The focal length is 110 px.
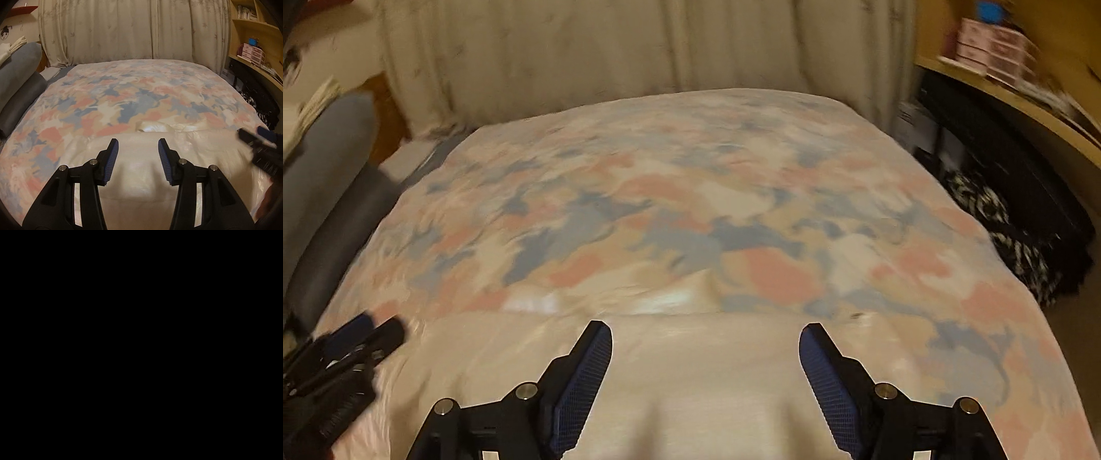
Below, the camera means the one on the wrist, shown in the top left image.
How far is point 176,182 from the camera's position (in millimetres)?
64

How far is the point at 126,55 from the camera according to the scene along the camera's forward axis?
49.38 inches

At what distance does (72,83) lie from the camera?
70.5 cm

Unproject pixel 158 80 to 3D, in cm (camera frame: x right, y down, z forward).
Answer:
(12.4, -21.1, 69.9)

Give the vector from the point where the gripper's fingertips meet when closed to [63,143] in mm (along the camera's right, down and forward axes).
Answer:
(-280, 78, 190)

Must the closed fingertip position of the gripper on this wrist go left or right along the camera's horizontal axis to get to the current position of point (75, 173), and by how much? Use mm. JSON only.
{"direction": "left", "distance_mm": 48}

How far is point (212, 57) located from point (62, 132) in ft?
5.430

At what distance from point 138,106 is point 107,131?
18.3 centimetres

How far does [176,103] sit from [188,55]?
3.787 feet

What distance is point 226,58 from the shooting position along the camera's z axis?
3.352 ft

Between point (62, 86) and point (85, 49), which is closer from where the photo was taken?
point (62, 86)

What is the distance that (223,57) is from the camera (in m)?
1.042

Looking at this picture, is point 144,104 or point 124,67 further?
point 124,67

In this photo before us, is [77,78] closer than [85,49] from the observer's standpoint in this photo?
Yes

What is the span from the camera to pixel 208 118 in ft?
1.371

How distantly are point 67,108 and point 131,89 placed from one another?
370mm

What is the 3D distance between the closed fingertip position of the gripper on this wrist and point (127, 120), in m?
0.293

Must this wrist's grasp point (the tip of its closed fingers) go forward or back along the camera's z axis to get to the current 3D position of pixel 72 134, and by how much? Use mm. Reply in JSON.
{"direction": "forward", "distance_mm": 223}

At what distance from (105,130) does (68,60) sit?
146.6 cm

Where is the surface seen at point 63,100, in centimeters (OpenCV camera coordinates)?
(-45.7, -7.2, 53.7)

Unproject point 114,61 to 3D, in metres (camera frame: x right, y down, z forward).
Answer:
(-0.304, -0.612, 1.173)

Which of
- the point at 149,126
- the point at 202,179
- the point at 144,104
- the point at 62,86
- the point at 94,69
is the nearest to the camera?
the point at 202,179

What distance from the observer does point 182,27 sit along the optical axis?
0.996 m

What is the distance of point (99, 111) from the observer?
0.459 m

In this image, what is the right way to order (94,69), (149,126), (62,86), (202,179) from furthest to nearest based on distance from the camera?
(94,69) → (62,86) → (149,126) → (202,179)

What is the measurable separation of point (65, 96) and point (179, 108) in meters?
0.664

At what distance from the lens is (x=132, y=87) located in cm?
62.1
